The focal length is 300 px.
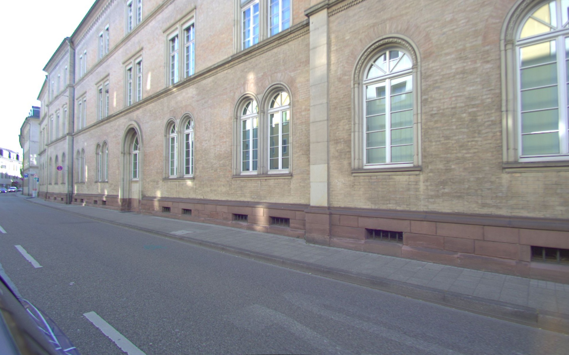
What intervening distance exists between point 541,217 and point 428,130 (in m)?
2.23

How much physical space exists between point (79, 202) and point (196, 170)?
680 inches

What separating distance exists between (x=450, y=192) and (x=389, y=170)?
1205 mm

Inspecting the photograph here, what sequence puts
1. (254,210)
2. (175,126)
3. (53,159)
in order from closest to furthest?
1. (254,210)
2. (175,126)
3. (53,159)

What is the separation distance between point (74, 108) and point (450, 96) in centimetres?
2959

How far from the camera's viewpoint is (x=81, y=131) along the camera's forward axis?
77.7ft

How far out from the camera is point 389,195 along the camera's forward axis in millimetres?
6297

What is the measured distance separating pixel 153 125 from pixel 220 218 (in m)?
7.22

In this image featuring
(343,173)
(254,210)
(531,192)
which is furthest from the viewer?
(254,210)

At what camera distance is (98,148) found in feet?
70.1

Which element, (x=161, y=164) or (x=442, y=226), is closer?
(x=442, y=226)

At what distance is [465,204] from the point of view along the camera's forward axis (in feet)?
17.5

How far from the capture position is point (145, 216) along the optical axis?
15082 millimetres

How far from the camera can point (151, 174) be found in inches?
590

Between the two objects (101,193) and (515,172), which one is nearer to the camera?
(515,172)

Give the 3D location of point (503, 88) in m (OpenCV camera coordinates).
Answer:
(3.77, -1.44, 5.00)

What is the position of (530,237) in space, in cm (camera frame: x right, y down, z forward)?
(396, 93, 467)

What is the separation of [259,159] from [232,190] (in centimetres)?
170

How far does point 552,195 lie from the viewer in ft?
15.0

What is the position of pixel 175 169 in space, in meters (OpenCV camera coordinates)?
(-4.86, -0.33, 13.78)

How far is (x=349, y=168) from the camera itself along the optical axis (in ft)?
22.9

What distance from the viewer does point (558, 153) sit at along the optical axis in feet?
15.4
